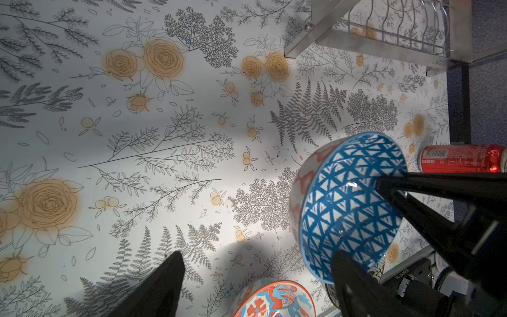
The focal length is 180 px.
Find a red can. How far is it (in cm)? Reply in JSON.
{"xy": [441, 159], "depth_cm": 35.6}
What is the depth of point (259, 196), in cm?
24.8
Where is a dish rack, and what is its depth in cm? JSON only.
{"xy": [419, 32], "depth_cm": 39.6}
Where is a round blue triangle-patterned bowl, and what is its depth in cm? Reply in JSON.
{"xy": [349, 220], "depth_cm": 17.8}
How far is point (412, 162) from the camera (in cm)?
39.1
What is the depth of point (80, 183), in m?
0.173
